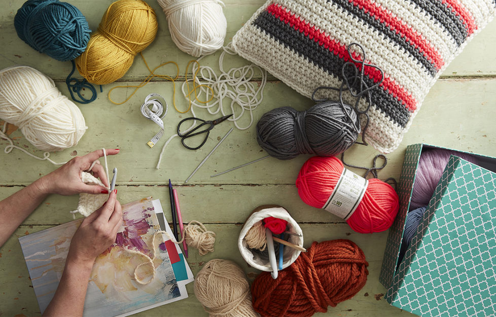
### How far does the pair of scissors at pixel (203, 130) lie from the point of view of this shot?
Its depth is about 70.9 cm.

### Distance between the pair of scissors at pixel (203, 130) and the coral red yarn ball at pixel (367, 208) please
Best guess: 31.7 cm.

### From where this photo was taken, how far away is the color swatch card at pixel (174, 250)?
Close to 71.2 cm.

### Estimate the camera's range to the coral red yarn ball at pixel (367, 208).
Its depth is about 65.0 cm.

### Please tell me whether the point at (441, 208) or the point at (155, 175) is farther from the camera.
That would be the point at (155, 175).

### Measure the straight-line distance from the color swatch card at pixel (174, 250) to the gray yarn ball at pixel (308, 130).
32.7 cm

### Work out how far the gray yarn ball at pixel (308, 130) is from the camera's viewpoint.
It's roughly 63.6 cm from the lens.

### Under 140 cm from the camera, the metal knitting needle at pixel (239, 166)? Reply YES or NO.
YES

